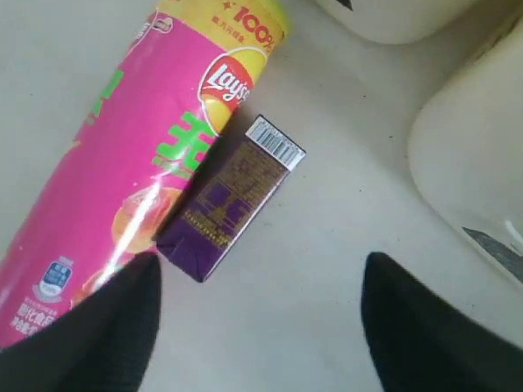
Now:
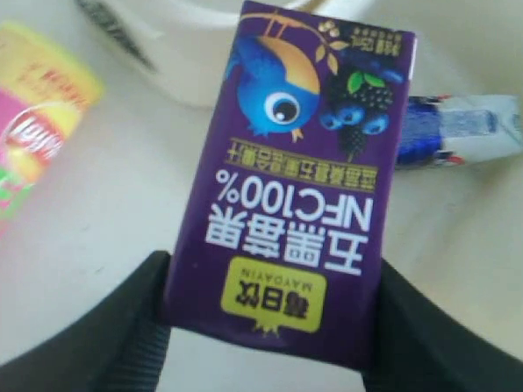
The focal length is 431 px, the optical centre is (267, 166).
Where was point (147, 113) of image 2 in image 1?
[325, 54]
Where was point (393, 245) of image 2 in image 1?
out of view
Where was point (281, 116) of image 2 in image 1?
out of view
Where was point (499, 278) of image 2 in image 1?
out of view
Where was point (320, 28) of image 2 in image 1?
out of view
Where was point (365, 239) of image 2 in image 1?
moved
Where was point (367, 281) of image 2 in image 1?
moved
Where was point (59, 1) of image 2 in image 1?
out of view
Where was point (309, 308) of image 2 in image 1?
moved
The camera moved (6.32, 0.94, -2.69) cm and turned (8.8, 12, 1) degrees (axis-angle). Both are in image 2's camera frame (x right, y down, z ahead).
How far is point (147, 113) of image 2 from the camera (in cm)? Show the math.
In image 1: (325, 54)
Lens distortion: small
With the camera's turn undone = (325, 54) rotated by (-8.8, -12, -1) degrees = (232, 123)
Parallax in x = 232 - 147 = 85 px
Pixels from centre = 232 - 267 = -35 px
Depth = (focal length * move right - pixels from centre * move ahead) / parallax = (431 * 6.32 - (-35) * (-2.69)) / 85 = (2723.92 - 94.15) / 85 = 2629.77 / 85 = 30.9 cm
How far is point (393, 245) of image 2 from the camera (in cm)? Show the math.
In image 1: out of view, so can't triangulate
Depth by eye: about 31.7 cm
